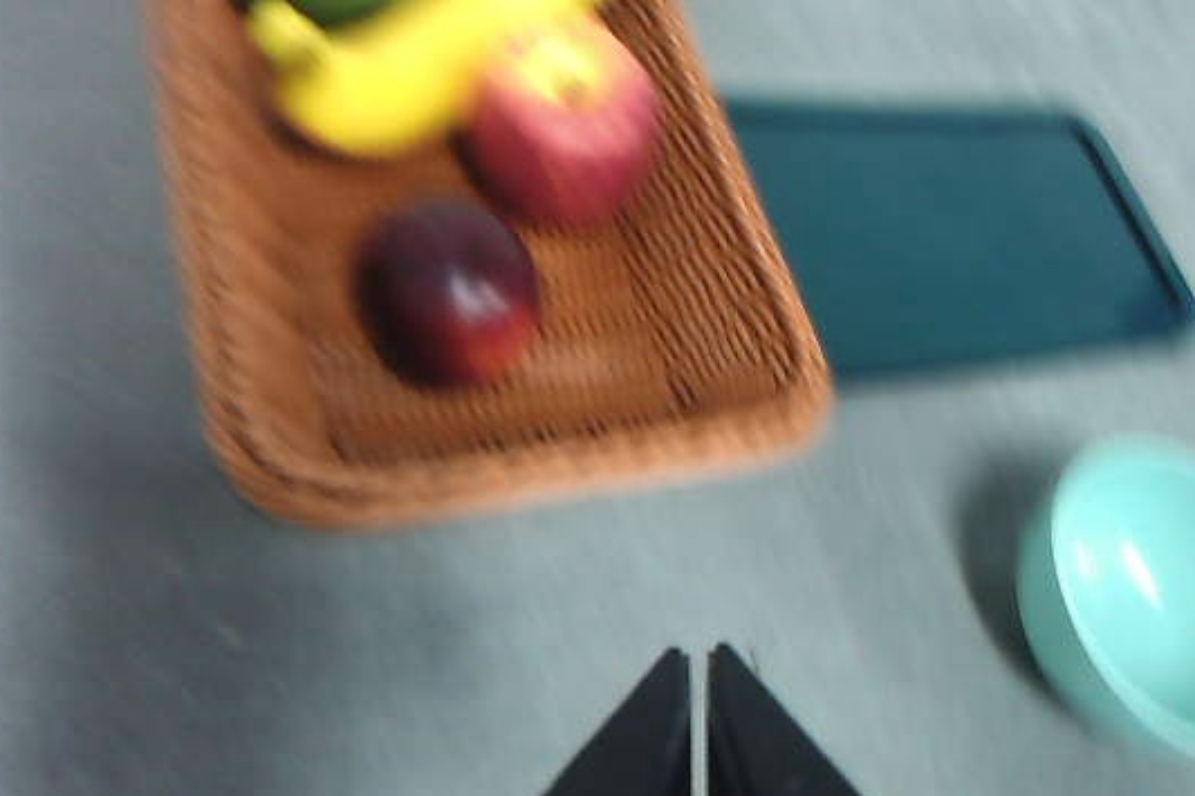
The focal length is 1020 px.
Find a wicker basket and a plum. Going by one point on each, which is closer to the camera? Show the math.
Wicker basket: pixel (707, 373), depth ~ 38.4 cm
Plum: pixel (449, 294), depth ~ 31.6 cm
Comparison: 31.6 < 38.4
Answer: plum
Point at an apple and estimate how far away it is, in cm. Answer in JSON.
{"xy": [561, 117], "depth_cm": 35.5}
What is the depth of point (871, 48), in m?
0.553
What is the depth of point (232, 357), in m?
0.285
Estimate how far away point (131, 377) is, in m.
0.337
